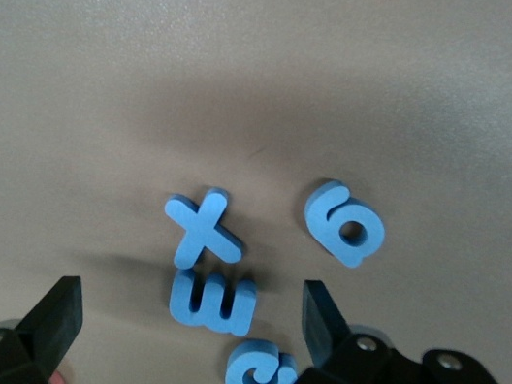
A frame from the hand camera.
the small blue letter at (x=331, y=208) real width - 1 inch
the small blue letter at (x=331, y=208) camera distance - 6 inches
